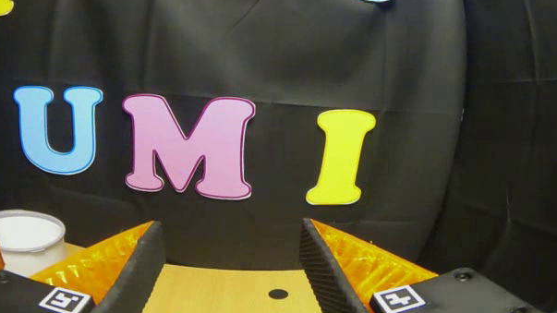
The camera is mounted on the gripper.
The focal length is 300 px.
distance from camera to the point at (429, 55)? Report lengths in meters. 0.820 m.
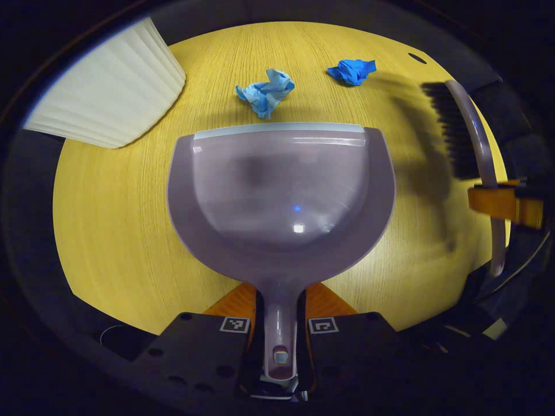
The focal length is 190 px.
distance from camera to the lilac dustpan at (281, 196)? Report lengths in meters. 0.156 m.
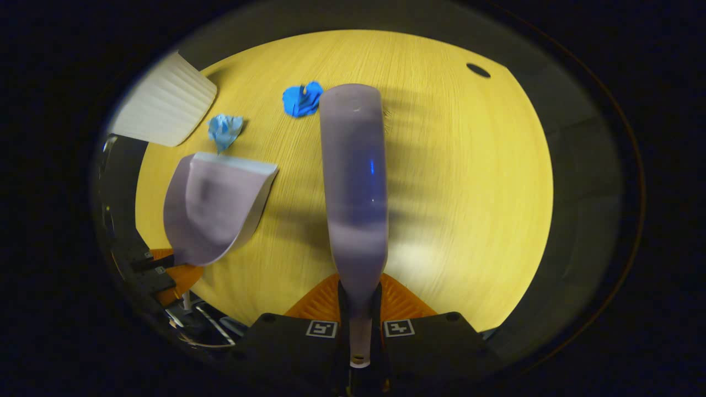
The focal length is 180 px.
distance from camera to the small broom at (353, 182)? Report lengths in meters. 0.084 m.
